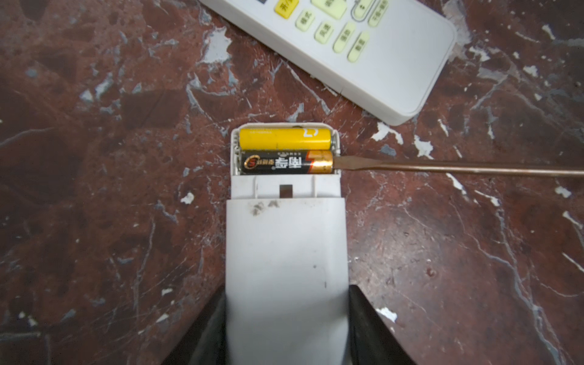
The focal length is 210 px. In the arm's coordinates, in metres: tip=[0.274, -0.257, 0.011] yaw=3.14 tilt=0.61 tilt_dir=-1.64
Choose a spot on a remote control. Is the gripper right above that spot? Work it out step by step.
Remote control: pixel (285, 245)
Spot straight below the gripper: (289, 300)
Gap right in the picture: about -0.002 m
Gap up in the picture: about 0.024 m
Picture right, in the arm's axes = (cos(yaw), sin(yaw)) = (cos(3.14), sin(3.14)) = (-1.000, 0.002)
Picture up, in the arm's axes = (-sin(yaw), cos(yaw)) = (-0.002, -1.000)
Move = gap right * picture right + gap up * picture up = -0.002 * (-1.000, 0.002) + 0.024 * (-0.002, -1.000) = (0.002, -0.024) m
Target = tip + move = (0.274, -0.257) + (0.002, -0.024) = (0.276, -0.281) m
Length of the move = sqrt(0.002^2 + (-0.024)^2) = 0.024 m
Lined up (within 0.02 m)? 0.024 >= 0.02, so no
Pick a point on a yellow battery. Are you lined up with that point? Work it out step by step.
Yellow battery: pixel (284, 137)
Spot straight below the gripper: (289, 300)
Gap right in the picture: about -0.002 m
Gap up in the picture: about 0.070 m
Picture right, in the arm's axes = (cos(yaw), sin(yaw)) = (cos(3.14), sin(3.14)) = (-1.000, 0.002)
Picture up, in the arm's axes = (-sin(yaw), cos(yaw)) = (-0.002, -1.000)
Move = gap right * picture right + gap up * picture up = -0.002 * (-1.000, 0.002) + 0.070 * (-0.002, -1.000) = (0.002, -0.070) m
Target = tip + move = (0.274, -0.257) + (0.002, -0.070) = (0.276, -0.327) m
Length of the move = sqrt(0.002^2 + (-0.070)^2) = 0.070 m
Lined up (within 0.02 m)? 0.070 >= 0.02, so no
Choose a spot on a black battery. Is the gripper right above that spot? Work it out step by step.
Black battery: pixel (284, 162)
Spot straight below the gripper: (289, 300)
Gap right in the picture: about -0.002 m
Gap up in the picture: about 0.059 m
Picture right, in the arm's axes = (cos(yaw), sin(yaw)) = (cos(3.14), sin(3.14)) = (-1.000, 0.002)
Picture up, in the arm's axes = (-sin(yaw), cos(yaw)) = (-0.002, -1.000)
Move = gap right * picture right + gap up * picture up = -0.002 * (-1.000, 0.002) + 0.059 * (-0.002, -1.000) = (0.002, -0.059) m
Target = tip + move = (0.274, -0.257) + (0.002, -0.059) = (0.276, -0.316) m
Length of the move = sqrt(0.002^2 + (-0.059)^2) = 0.059 m
Lined up (within 0.02 m)? 0.059 >= 0.02, so no
